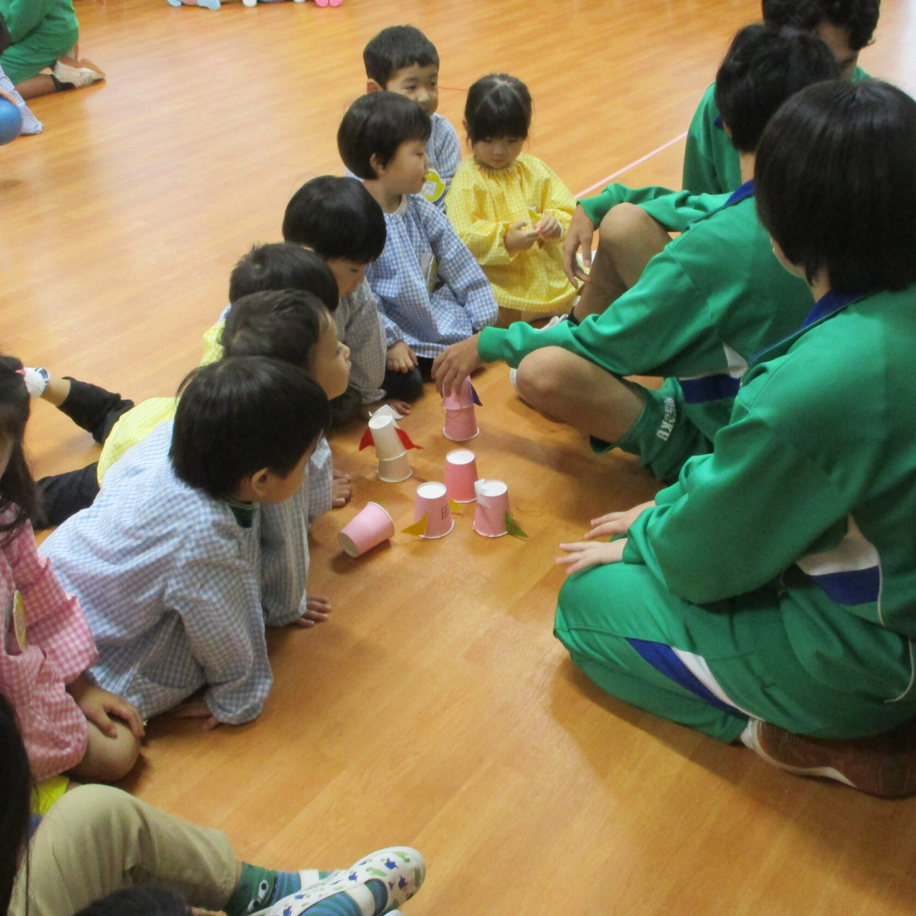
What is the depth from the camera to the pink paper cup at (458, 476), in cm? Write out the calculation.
Edge pixels: (461, 449), (458, 503)
Real span across the view ≈ 10.9 cm
Span in the image = sqrt((461 - 458)^2 + (503 - 449)^2) = 54 px
Focal length ≈ 1090 px
Distance = focal length * real span / span in the image = 1090 * 10.9 / 54 = 220.0 cm
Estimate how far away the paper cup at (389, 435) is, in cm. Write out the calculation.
Edge pixels: (379, 414), (393, 459)
Real span across the view ≈ 9.9 cm
Span in the image = sqrt((393 - 379)^2 + (459 - 414)^2) = 47 px
Distance = focal length * real span / span in the image = 1090 * 9.9 / 47 = 229.6 cm
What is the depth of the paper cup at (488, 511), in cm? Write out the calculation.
Edge pixels: (492, 479), (490, 537)
Real span across the view ≈ 11.2 cm
Span in the image = sqrt((492 - 490)^2 + (537 - 479)^2) = 58 px
Distance = focal length * real span / span in the image = 1090 * 11.2 / 58 = 210.5 cm
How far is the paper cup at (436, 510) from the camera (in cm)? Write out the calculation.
Edge pixels: (426, 482), (437, 538)
Real span across the view ≈ 11.2 cm
Span in the image = sqrt((437 - 426)^2 + (538 - 482)^2) = 57 px
Distance = focal length * real span / span in the image = 1090 * 11.2 / 57 = 214.2 cm
